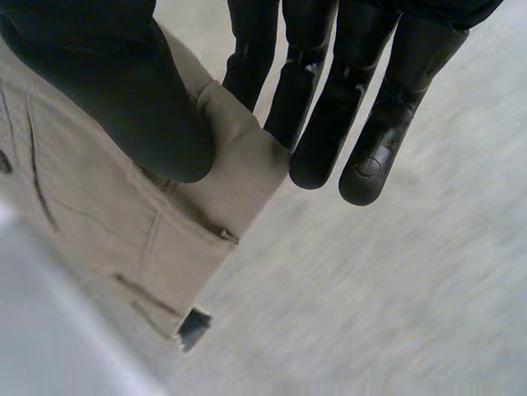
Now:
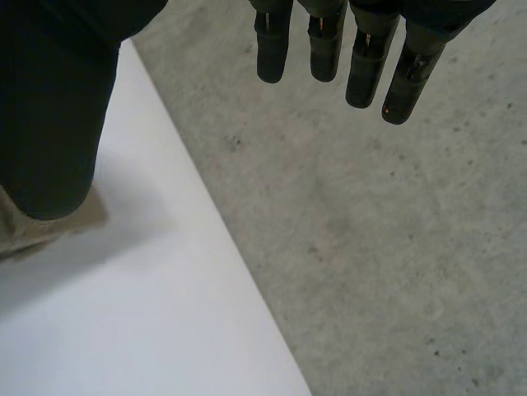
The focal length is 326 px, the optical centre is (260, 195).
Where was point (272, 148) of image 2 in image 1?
[211, 330]
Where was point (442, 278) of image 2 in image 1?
out of view
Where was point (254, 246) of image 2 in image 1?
out of view
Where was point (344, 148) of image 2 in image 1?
[269, 312]
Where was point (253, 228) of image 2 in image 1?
out of view
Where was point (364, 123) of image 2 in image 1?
[278, 287]
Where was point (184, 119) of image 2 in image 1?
[131, 328]
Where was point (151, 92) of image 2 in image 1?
[97, 318]
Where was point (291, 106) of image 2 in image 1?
[216, 291]
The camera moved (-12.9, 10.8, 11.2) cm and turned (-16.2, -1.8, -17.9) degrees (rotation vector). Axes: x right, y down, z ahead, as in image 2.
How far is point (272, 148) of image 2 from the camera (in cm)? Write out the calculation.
Match in image 1: (211, 330)
Lens distortion: small
Corrected for the turn = (211, 330) rotated by (16.2, 1.8, 17.9) degrees = (201, 214)
Parallax in x = 201 − 272 = -71 px
Pixels from centre = 201 − 260 = -59 px
Depth = (focal length × move right − pixels from centre × move ahead) ÷ parallax = (326 × (-12.9) − (-59) × 11.2) ÷ (-71) = (-4205.4 − (-660.8)) ÷ (-71) = -3544.6 ÷ (-71) = 49.9 cm
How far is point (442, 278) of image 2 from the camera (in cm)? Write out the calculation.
Match in image 1: out of view, so can't triangulate
Depth by eye ≈ 49.0 cm
